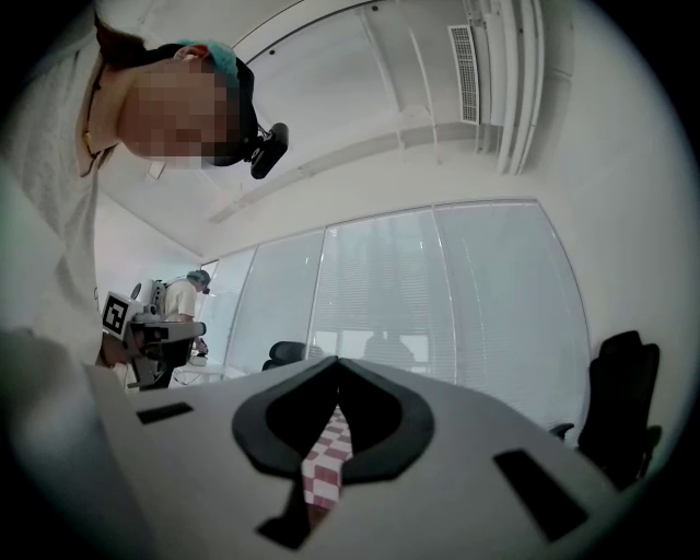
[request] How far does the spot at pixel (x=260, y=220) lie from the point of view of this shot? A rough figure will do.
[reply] Somewhere near 243 centimeters.
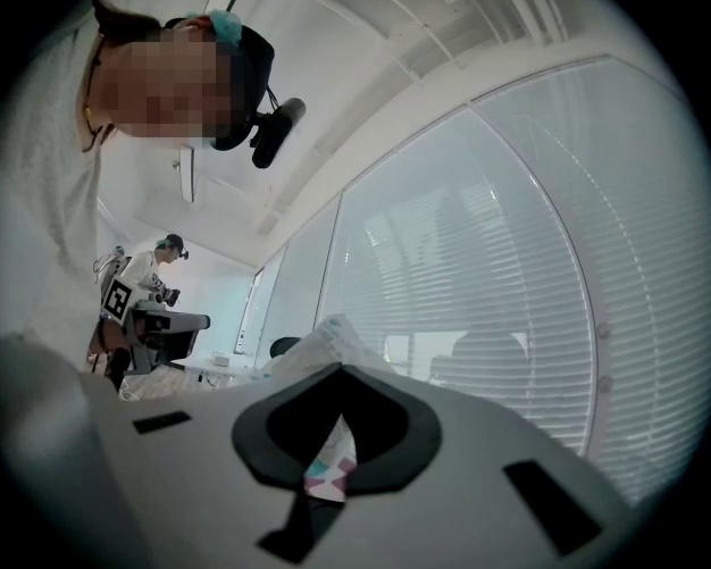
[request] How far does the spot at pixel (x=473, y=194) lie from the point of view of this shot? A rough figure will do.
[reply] Somewhere near 51 centimeters.
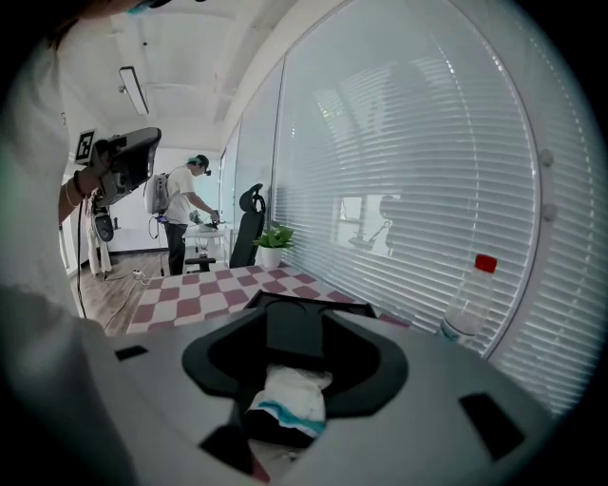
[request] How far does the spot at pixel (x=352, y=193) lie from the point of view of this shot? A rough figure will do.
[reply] Somewhere near 47 centimeters.
